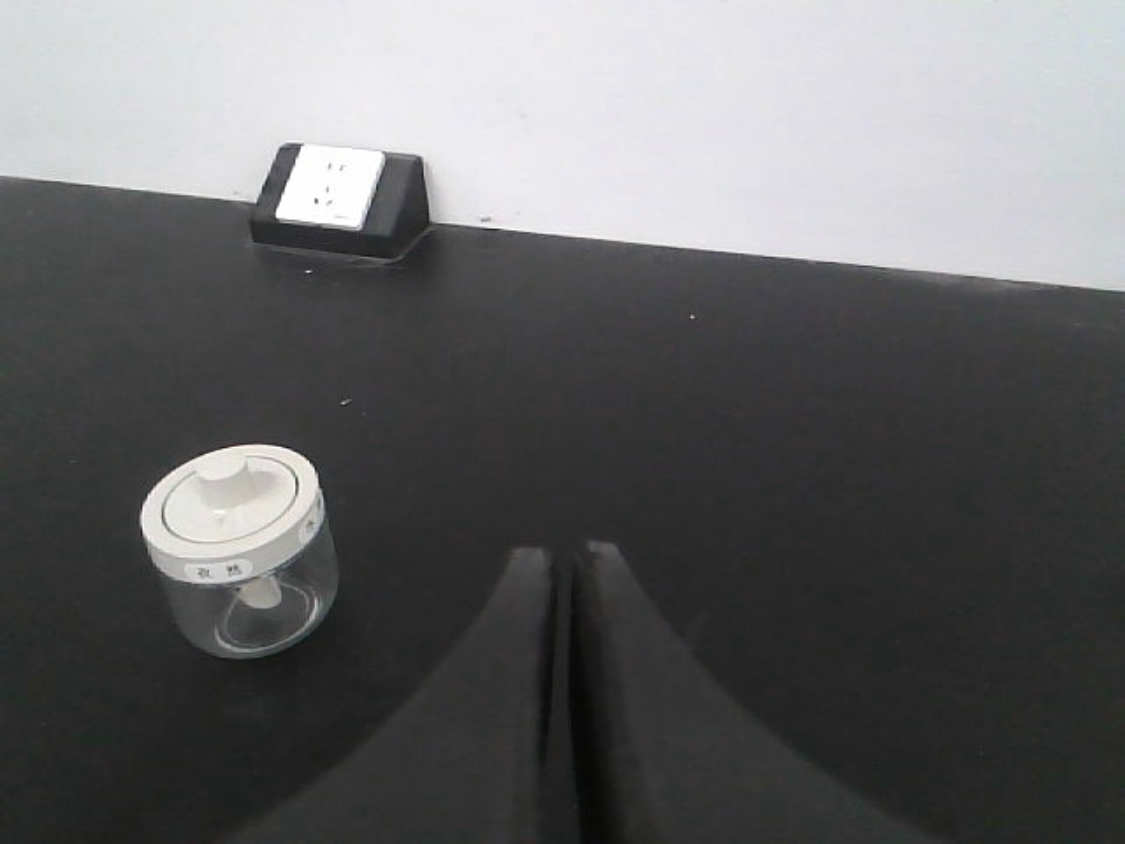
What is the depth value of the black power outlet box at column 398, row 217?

0.817 meters

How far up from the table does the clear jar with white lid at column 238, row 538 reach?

0.103 meters

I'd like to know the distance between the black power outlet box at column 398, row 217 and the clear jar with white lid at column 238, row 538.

0.482 meters

